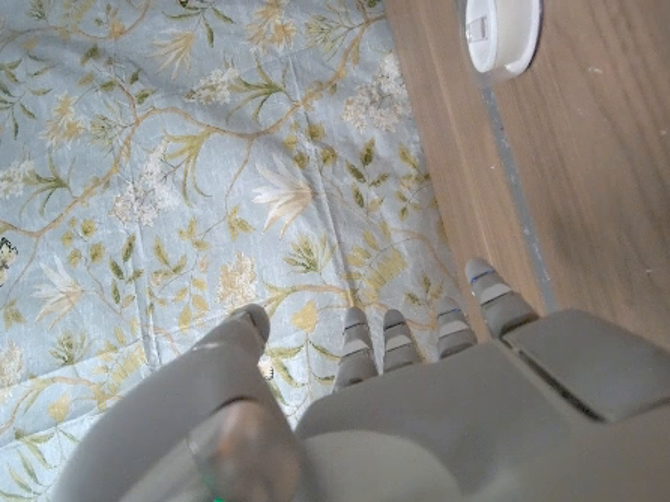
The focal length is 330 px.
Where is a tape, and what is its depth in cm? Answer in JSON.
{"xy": [502, 30], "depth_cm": 17.7}
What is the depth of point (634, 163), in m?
0.138
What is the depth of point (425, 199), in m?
0.493
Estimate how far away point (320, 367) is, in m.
0.457
